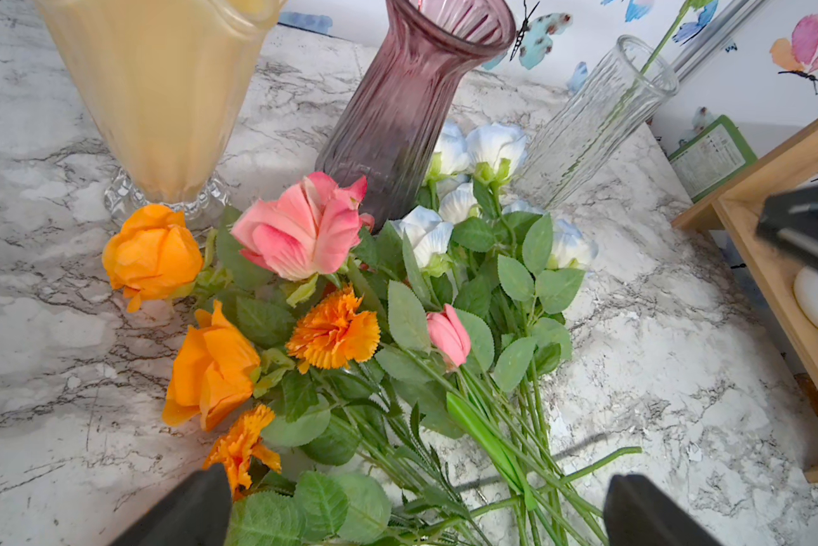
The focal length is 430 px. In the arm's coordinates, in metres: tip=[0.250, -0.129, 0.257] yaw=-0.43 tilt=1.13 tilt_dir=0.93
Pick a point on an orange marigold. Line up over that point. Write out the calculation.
Orange marigold: pixel (239, 445)
Where the gripper would land: (275, 542)
Offset right in the picture ≈ -0.029 m
Offset up in the picture ≈ 0.044 m
Picture right, in the arm's axes = (cos(yaw), sin(yaw)) = (cos(-0.43), sin(-0.43)) = (0.909, -0.417)
Picture up, in the arm's axes = (-sin(yaw), cos(yaw)) = (0.417, 0.909)
Move = offset right × picture right + offset up × picture up = -0.029 × (0.909, -0.417) + 0.044 × (0.417, 0.909) = (-0.008, 0.052) m
Target = tip + move = (0.250, -0.129) + (-0.008, 0.052) = (0.242, -0.077) m
Distance to move = √((-0.008)² + 0.052²) = 0.053 m
Already lined up (within 0.02 m)? 0.053 ≥ 0.02, so no
